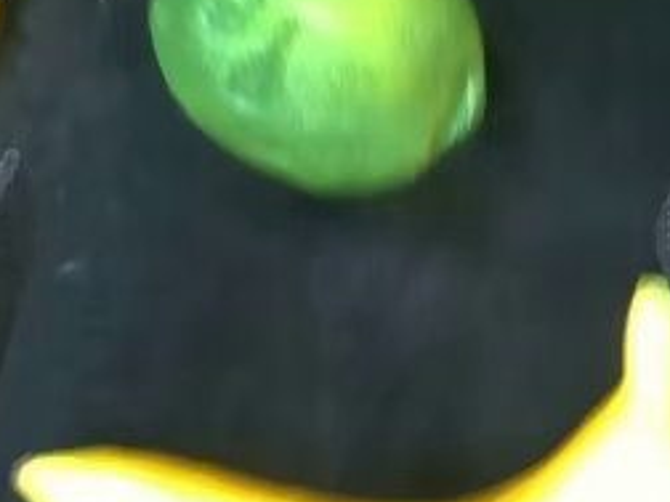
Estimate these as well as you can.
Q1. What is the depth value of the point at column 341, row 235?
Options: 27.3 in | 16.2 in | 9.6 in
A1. 9.6 in

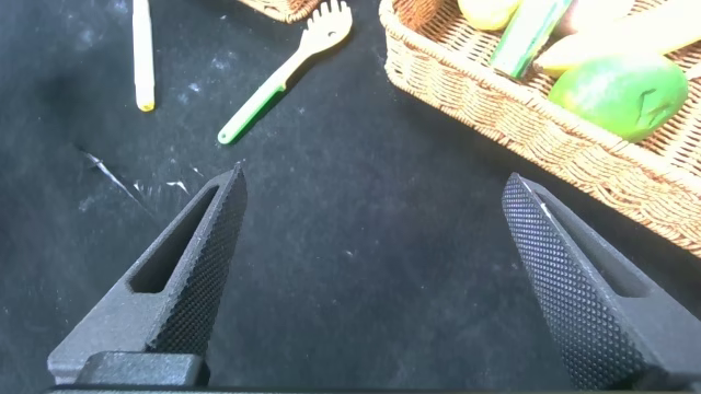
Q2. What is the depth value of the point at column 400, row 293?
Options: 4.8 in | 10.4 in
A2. 10.4 in

